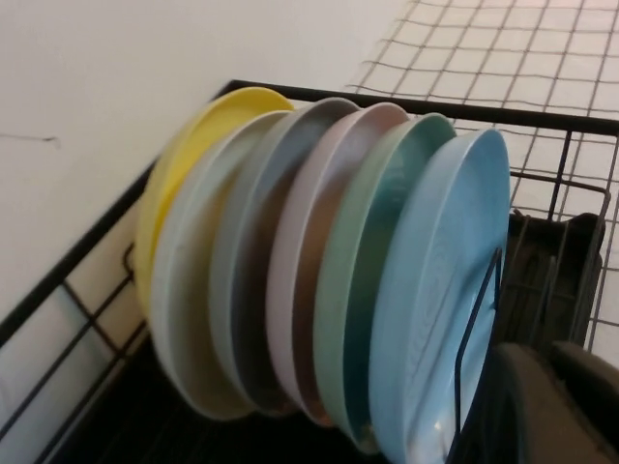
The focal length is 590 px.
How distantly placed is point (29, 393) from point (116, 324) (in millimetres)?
82

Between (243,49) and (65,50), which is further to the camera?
(243,49)

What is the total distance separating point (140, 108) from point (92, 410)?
242 millimetres

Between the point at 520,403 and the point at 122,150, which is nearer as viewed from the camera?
the point at 520,403

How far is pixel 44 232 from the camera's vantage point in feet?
1.31

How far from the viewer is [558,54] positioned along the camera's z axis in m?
0.73

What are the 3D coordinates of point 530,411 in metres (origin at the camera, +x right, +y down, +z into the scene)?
(0.032, 0.025, 0.087)

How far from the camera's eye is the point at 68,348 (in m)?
0.44

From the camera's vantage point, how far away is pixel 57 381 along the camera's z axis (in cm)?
44.1

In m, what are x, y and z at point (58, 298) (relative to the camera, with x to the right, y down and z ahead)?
(-0.180, 0.043, 0.422)

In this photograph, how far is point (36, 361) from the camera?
1.376 feet

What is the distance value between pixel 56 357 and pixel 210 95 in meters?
0.25

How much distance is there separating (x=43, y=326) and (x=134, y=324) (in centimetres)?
8.9

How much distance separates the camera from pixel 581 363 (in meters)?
0.10

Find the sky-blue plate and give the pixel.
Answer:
(436, 291)

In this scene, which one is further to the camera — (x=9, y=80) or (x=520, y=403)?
(x=9, y=80)

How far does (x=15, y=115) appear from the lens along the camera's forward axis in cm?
36.1

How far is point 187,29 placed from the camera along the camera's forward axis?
0.47m
